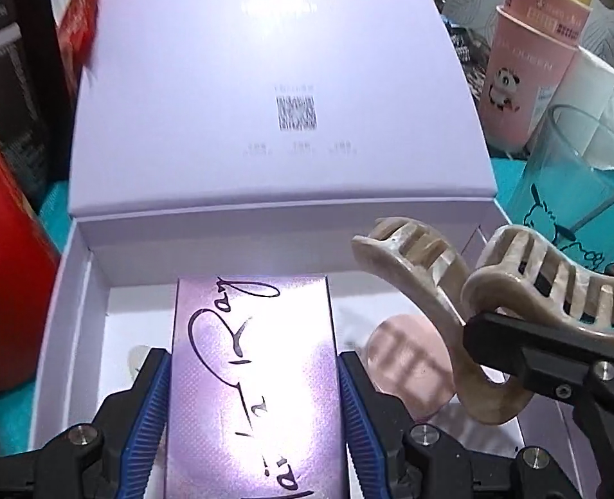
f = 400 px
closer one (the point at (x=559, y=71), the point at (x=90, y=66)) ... The point at (x=90, y=66).
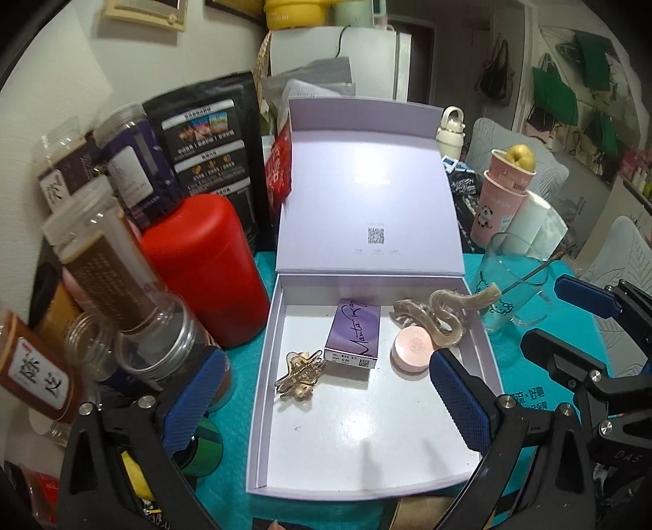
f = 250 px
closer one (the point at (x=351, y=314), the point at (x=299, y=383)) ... The point at (x=299, y=383).
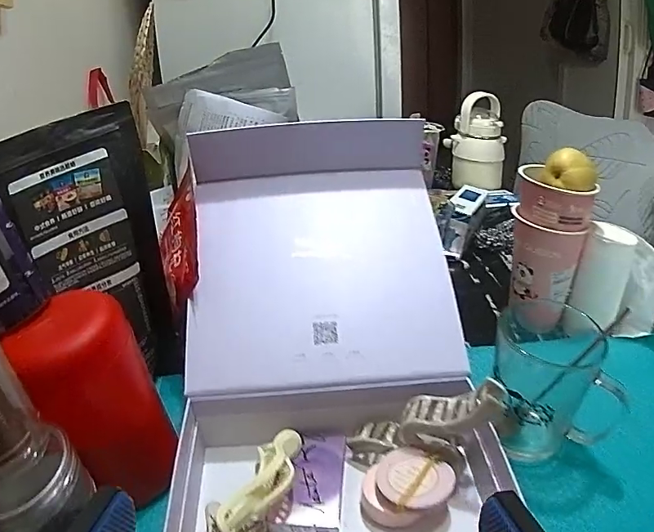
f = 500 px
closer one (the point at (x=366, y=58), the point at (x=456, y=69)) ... The point at (x=366, y=58).
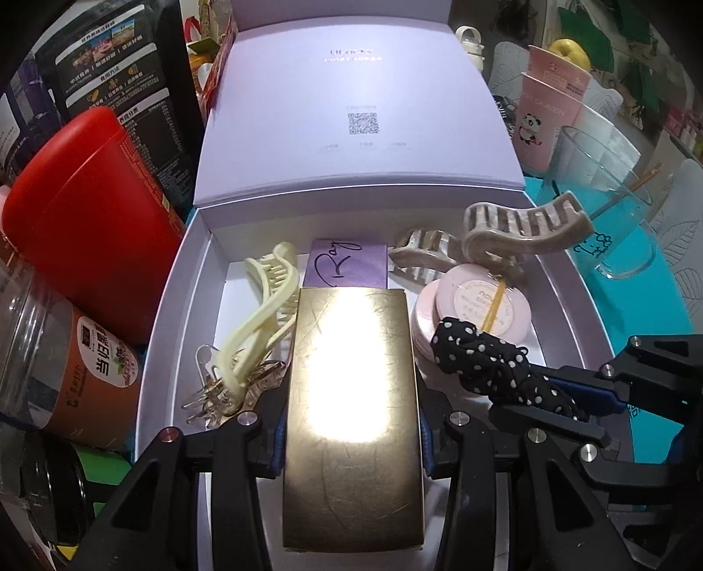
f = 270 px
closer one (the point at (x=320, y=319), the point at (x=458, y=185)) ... The point at (x=320, y=319).
